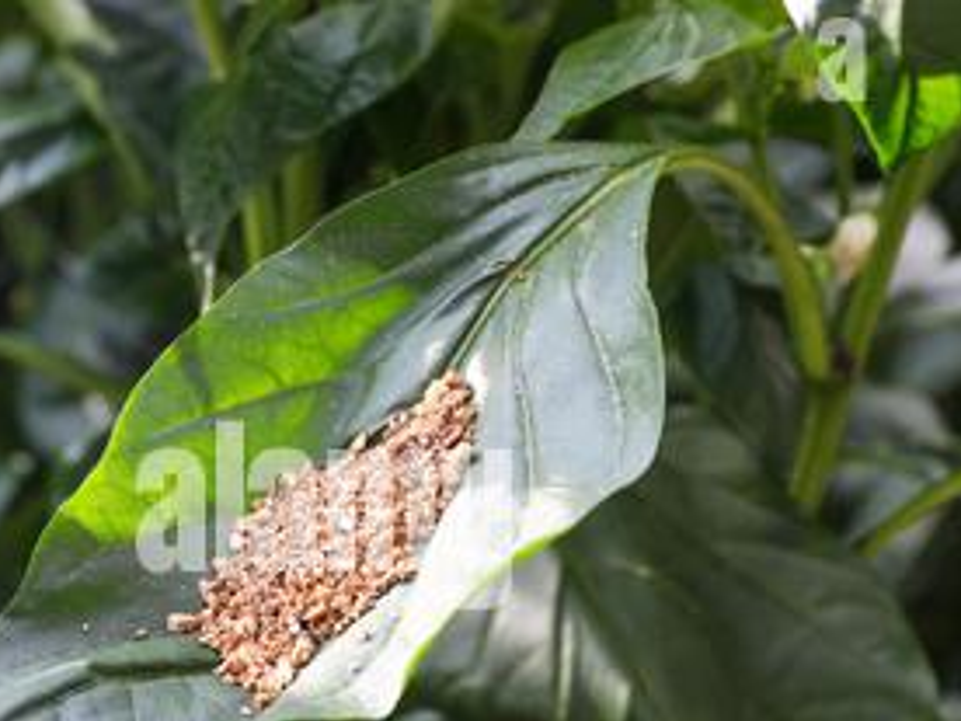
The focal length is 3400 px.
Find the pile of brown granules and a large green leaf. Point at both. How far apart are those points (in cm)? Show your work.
Pile of brown granules: pixel (332, 541), depth ≈ 39.3 cm
Large green leaf: pixel (308, 391), depth ≈ 41.5 cm
Difference in the image plane ≈ 1.9 cm
Depth difference = 41.5 − 39.3 = 2.2 cm
Total distance = √(difference in the image plane² + depth difference²) = √(1.9² + 2.2²) = 2.9 cm
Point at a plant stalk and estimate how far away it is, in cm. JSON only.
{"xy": [861, 329], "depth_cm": 49.2}
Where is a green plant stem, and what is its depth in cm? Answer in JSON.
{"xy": [785, 262], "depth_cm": 46.9}
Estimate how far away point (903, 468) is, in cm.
54.8
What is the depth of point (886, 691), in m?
0.47
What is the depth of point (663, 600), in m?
0.48
